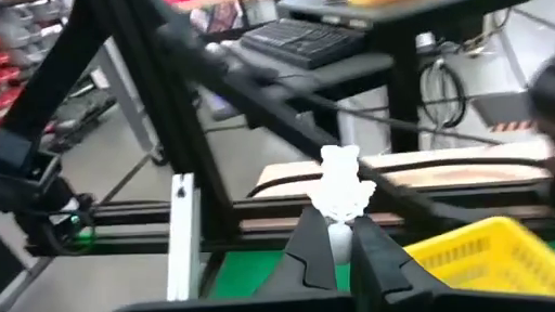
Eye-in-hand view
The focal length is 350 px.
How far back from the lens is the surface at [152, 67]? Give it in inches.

about 11.4 in

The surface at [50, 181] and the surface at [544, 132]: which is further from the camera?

the surface at [50, 181]

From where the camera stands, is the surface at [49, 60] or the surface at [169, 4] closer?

the surface at [169, 4]

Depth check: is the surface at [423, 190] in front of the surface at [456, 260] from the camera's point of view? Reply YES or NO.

NO

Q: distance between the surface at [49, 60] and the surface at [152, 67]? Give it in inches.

about 6.6 in

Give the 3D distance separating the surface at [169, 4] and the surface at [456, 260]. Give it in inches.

about 11.8 in

